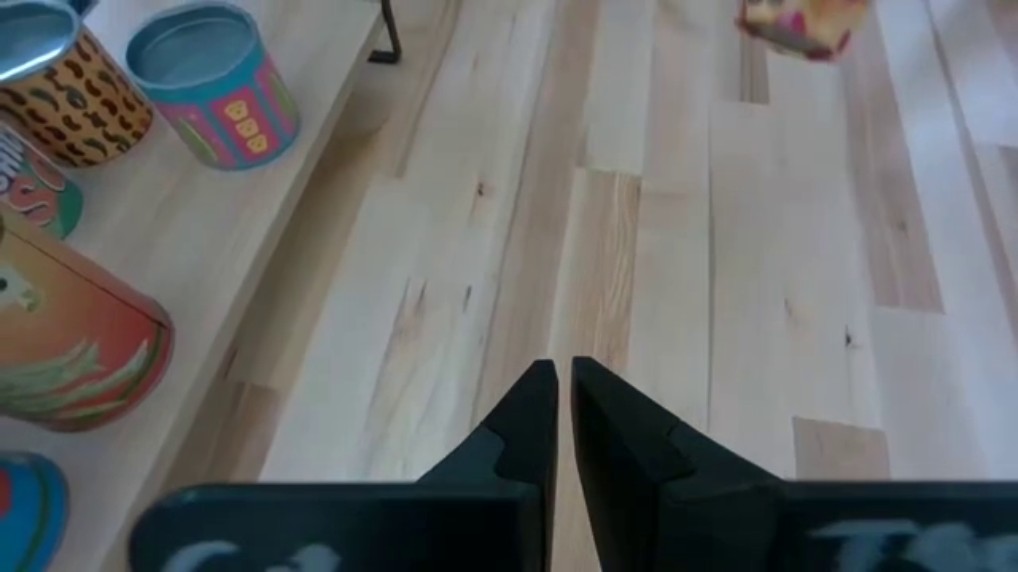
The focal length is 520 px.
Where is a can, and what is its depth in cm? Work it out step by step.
Position in the image: (199, 65)
Endpoints: (162, 113), (271, 59)
Size in pixels = √((271 - 162)² + (113 - 59)²) = 122 px
Physical size ≈ 6.1 cm
Depth = focal length × physical size / size in pixels = 520 × 6.1 / 122 = 26.0 cm
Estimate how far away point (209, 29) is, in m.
0.269
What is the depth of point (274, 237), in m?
0.280
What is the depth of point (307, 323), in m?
0.297
